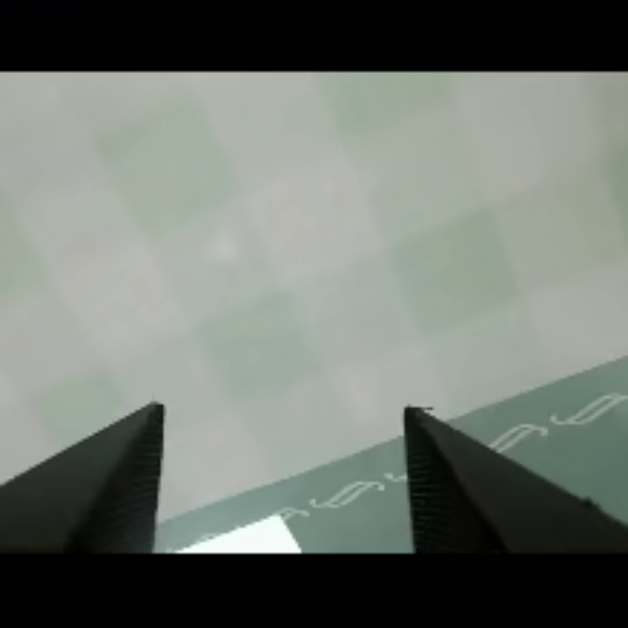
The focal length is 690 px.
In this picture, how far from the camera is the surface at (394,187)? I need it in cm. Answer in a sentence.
The surface at (394,187) lies at roughly 24.5cm from the camera.
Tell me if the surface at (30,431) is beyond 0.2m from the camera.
yes
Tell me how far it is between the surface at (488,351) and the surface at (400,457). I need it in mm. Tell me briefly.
Straight-line distance, the surface at (488,351) to the surface at (400,457): 58mm.
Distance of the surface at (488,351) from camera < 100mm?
no
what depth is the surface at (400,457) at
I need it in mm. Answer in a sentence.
The depth of the surface at (400,457) is 285mm.
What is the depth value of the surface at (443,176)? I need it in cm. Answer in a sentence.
The distance from the camera to the surface at (443,176) is 24.3cm.
